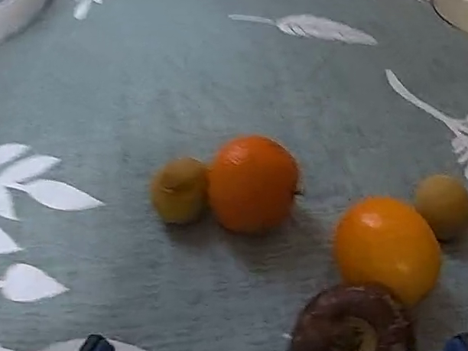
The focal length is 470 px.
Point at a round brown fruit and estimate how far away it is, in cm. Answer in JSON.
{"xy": [355, 341], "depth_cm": 13.7}
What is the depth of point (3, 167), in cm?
21.4
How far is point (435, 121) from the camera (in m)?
0.255
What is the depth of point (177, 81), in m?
0.271
